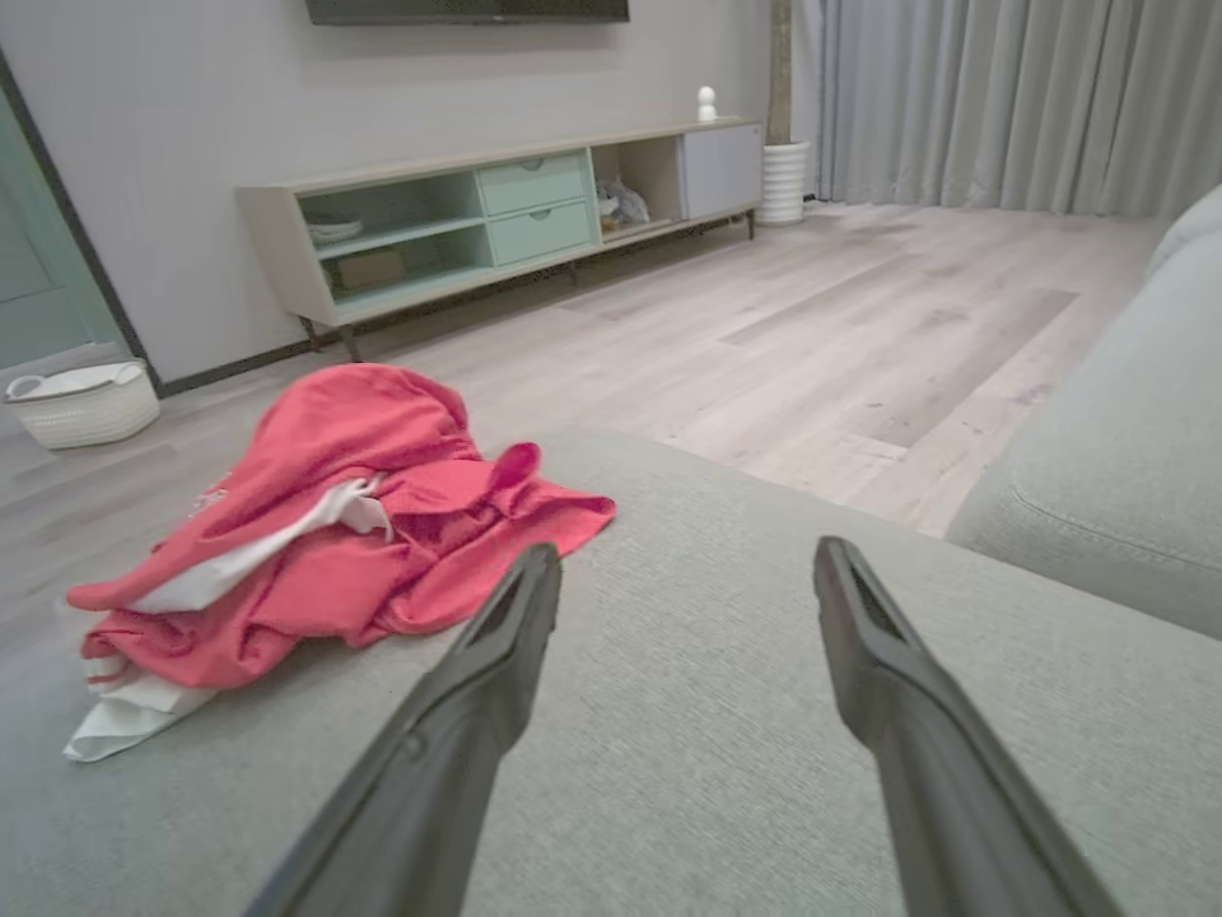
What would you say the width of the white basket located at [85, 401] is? 0.20 metres
